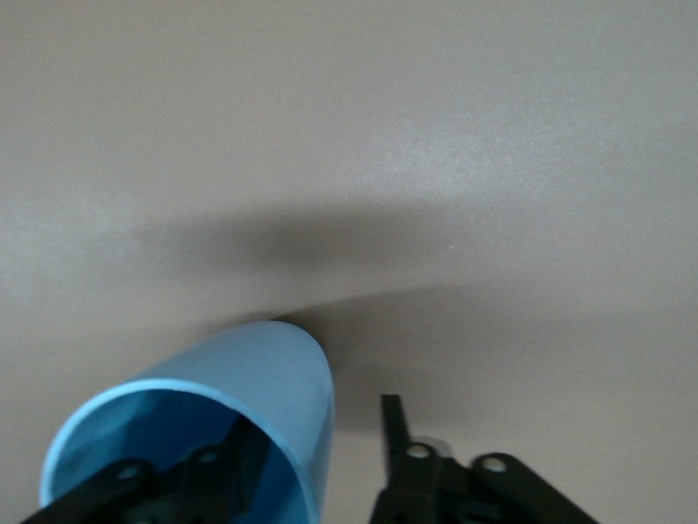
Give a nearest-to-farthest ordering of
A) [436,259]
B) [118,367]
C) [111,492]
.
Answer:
[111,492]
[436,259]
[118,367]

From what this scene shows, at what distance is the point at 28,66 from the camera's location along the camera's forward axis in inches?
8.38

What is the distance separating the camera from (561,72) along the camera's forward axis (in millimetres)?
189

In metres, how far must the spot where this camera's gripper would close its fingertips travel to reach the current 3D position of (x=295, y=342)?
0.036

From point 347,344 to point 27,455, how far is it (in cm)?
20.1

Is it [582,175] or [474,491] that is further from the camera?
[582,175]

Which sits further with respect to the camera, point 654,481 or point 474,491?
point 654,481

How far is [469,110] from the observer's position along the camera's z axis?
0.640 ft

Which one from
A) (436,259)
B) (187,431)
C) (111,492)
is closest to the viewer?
(111,492)

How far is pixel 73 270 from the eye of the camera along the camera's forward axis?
22.6 cm

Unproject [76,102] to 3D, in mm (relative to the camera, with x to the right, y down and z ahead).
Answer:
(-140, -82, 213)

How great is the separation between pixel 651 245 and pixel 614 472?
115 mm

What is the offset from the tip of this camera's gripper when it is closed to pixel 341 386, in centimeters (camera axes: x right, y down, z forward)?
(0.6, 0.5, 5.6)

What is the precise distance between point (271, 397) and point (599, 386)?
0.169 metres

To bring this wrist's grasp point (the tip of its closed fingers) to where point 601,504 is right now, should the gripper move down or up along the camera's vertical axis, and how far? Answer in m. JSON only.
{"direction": "down", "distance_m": 0.064}

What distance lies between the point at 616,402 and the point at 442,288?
103mm

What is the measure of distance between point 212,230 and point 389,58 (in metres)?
0.120

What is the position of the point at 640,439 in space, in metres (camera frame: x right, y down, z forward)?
(0.144, 0.087, 0.208)

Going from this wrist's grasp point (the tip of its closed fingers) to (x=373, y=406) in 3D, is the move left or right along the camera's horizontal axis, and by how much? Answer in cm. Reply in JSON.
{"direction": "right", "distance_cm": 2.2}

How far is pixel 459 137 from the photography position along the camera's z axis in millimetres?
197

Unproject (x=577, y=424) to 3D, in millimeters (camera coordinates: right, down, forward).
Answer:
(113, 80, 210)

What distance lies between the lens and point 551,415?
21.1cm

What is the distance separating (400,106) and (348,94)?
2.5 cm

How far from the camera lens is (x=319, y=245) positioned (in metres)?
0.211

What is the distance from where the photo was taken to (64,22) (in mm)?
208

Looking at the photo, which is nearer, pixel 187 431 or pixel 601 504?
pixel 187 431

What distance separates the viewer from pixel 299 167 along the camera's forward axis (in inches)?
8.13
